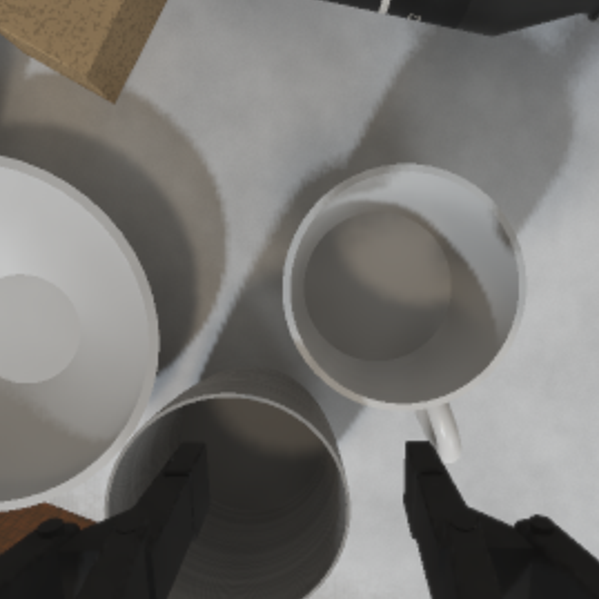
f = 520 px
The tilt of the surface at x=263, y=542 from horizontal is 86 degrees.
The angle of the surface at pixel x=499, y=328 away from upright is 2 degrees.
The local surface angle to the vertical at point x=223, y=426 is 90 degrees.
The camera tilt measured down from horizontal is 88 degrees.
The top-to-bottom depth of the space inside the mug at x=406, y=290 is 7.3 cm.
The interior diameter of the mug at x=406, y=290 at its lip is 8.7 cm.
